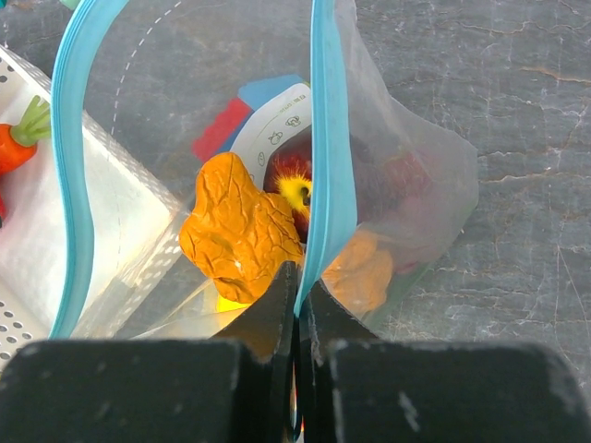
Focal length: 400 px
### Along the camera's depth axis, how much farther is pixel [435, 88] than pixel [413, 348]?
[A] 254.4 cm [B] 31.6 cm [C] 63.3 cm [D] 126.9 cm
[B]

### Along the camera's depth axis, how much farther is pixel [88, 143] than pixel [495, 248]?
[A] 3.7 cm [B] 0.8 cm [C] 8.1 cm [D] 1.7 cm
[C]

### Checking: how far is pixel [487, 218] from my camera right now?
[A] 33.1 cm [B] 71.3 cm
[A]

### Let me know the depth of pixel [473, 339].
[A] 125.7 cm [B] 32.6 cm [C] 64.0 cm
[B]

